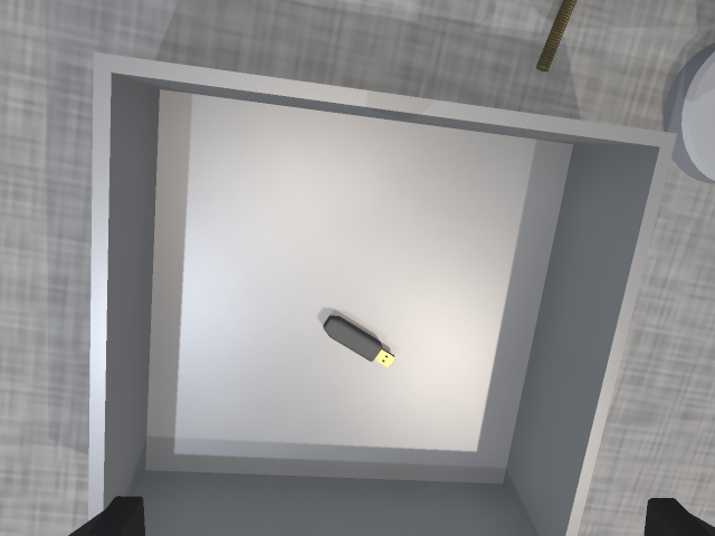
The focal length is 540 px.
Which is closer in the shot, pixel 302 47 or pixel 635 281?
pixel 635 281

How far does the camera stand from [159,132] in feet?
0.996

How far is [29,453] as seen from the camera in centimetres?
34.3

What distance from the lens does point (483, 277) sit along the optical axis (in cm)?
34.6

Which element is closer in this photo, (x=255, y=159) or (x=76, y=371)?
(x=255, y=159)

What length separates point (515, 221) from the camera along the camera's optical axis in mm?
340

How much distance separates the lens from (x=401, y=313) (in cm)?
34.6

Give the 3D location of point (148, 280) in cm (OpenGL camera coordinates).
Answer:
(-12.2, -0.7, -31.2)

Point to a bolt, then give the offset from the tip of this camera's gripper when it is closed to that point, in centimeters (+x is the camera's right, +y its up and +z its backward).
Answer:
[555, 35], offset (10.6, 18.7, -20.0)

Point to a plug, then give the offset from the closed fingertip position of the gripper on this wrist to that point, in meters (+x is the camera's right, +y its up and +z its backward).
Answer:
[356, 340], offset (-0.008, 0.008, -0.225)

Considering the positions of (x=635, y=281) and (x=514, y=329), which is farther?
(x=514, y=329)

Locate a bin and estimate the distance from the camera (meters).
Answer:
(380, 249), 0.334 meters

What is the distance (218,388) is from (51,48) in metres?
0.216

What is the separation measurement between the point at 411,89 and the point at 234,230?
0.440 ft

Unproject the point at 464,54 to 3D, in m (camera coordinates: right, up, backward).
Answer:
(0.063, 0.125, -0.315)

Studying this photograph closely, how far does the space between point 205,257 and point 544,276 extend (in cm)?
21.6

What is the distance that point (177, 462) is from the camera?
35.3 centimetres

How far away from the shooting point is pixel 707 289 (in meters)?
0.370

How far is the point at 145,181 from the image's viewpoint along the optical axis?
0.287m

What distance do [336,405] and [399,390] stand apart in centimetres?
4.3
